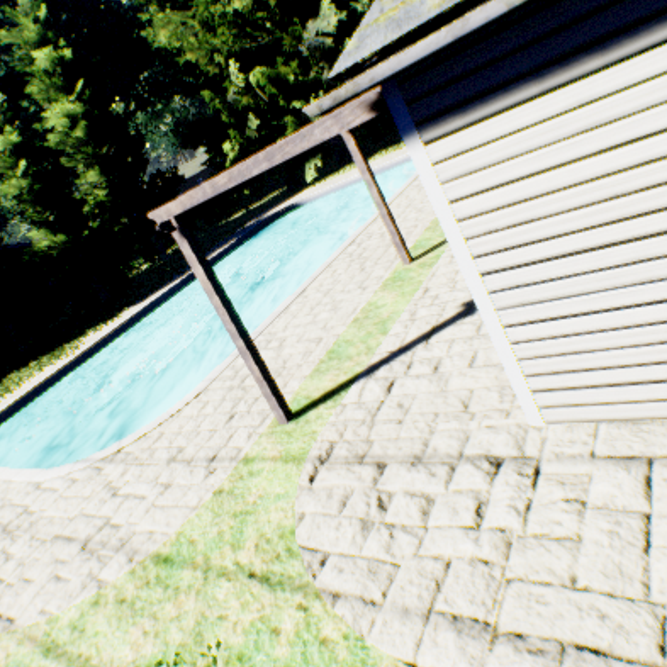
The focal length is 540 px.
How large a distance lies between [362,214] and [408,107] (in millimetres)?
22418

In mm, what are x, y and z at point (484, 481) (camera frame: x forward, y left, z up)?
(4896, -1205, -1198)

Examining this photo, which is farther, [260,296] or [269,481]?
[260,296]

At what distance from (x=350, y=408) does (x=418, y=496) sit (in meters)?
1.96

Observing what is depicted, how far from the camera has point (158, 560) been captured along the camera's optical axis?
5765 millimetres

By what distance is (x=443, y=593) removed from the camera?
162 inches

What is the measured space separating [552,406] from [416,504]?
1.44 metres

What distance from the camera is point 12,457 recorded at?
15711mm

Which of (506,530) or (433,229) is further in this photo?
(433,229)

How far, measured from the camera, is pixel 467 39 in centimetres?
373

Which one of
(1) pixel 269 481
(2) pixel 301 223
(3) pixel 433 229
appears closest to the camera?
(1) pixel 269 481

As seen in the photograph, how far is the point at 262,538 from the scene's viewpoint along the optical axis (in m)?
5.40

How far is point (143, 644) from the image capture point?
481cm

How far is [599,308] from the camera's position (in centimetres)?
442

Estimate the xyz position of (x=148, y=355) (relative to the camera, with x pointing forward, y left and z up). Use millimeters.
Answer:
(20269, 7212, -805)

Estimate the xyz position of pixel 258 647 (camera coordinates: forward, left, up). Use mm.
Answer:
(4315, 606, -2368)

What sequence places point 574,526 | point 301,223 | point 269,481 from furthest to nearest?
1. point 301,223
2. point 269,481
3. point 574,526

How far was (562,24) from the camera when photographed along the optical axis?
3.50 metres

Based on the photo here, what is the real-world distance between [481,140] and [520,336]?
168 cm

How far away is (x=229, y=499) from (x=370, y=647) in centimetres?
268

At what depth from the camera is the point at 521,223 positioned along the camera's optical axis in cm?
429

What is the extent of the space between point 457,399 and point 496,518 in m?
1.74
